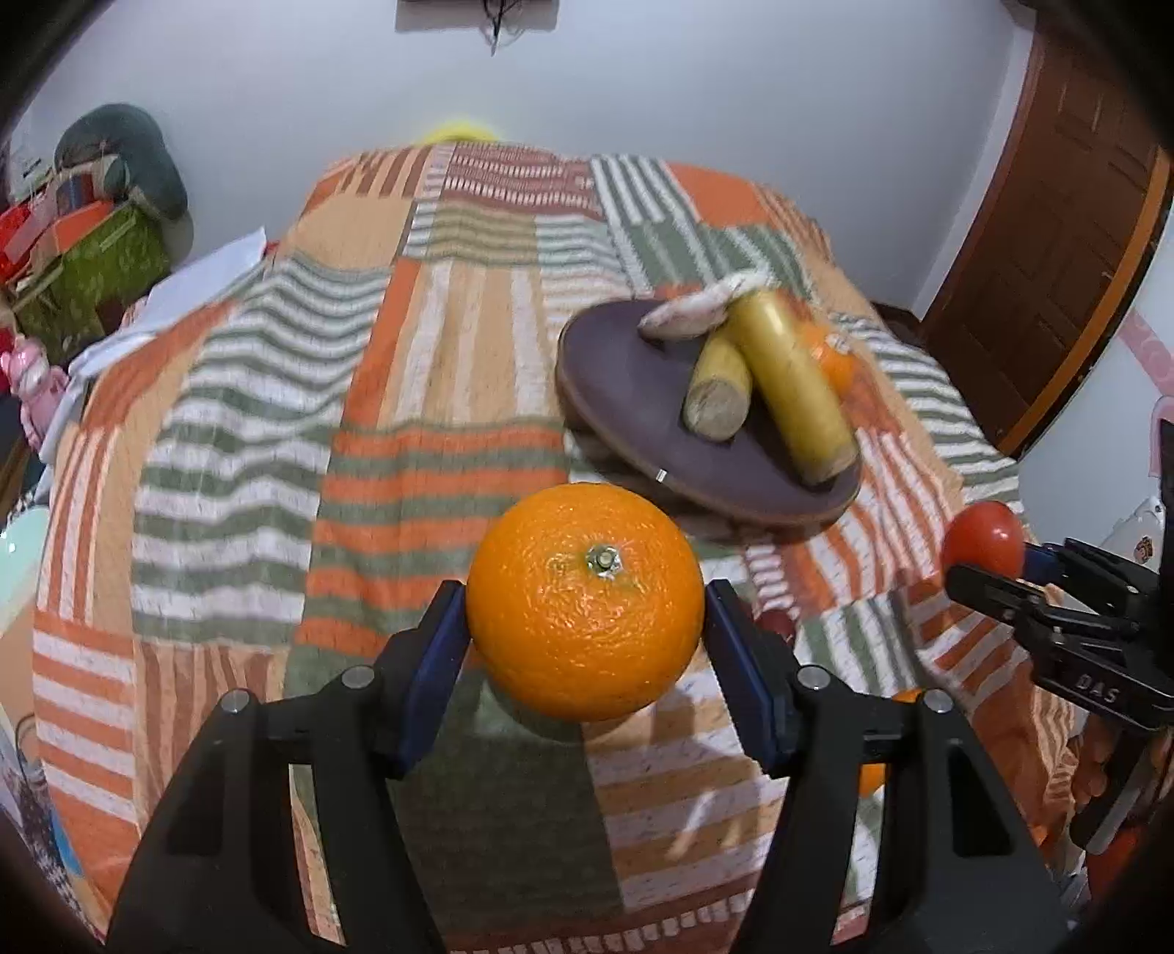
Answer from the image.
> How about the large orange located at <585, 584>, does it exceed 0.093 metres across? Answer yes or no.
No.
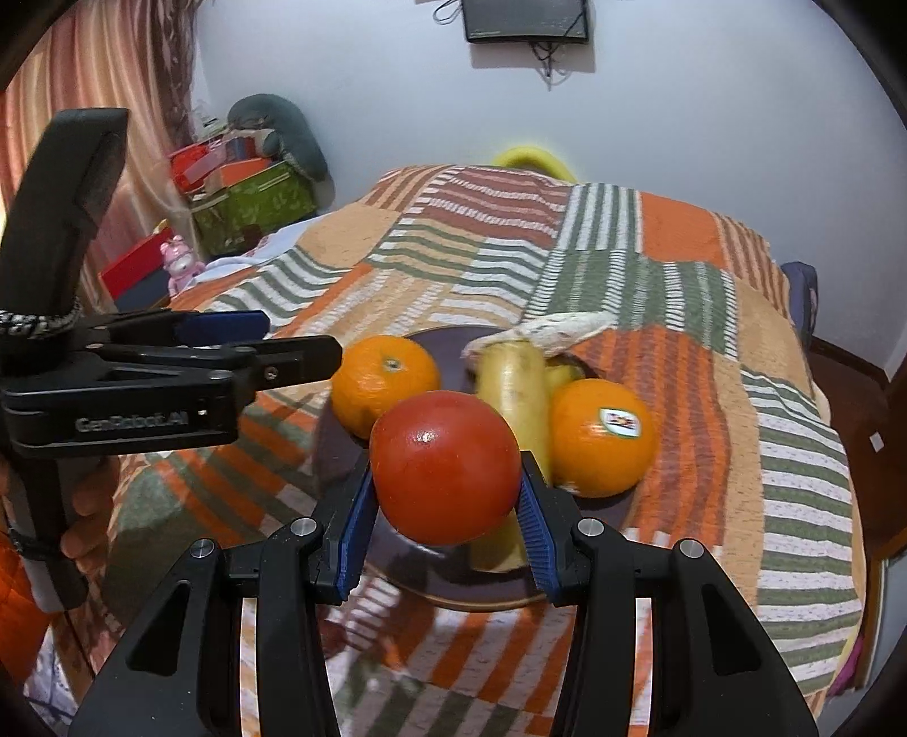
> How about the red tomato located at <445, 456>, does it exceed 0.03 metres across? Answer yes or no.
Yes.
